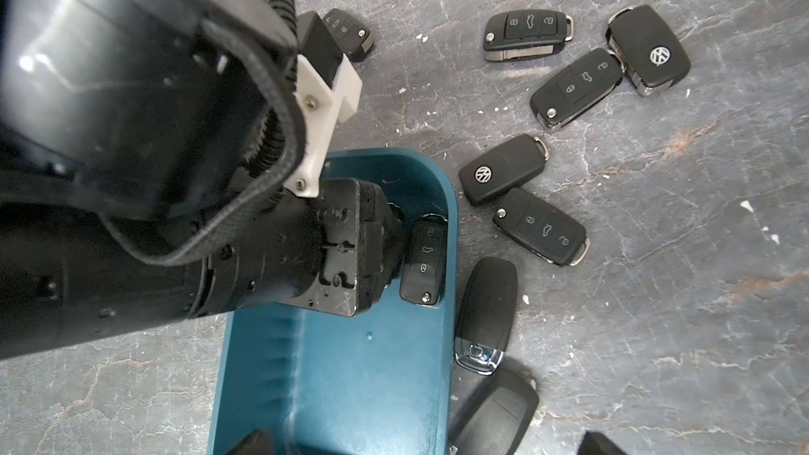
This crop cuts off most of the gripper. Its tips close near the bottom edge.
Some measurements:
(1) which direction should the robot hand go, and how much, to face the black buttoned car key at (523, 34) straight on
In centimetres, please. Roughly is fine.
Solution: right: 7; up: 13
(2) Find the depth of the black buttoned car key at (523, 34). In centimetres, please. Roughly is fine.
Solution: 25
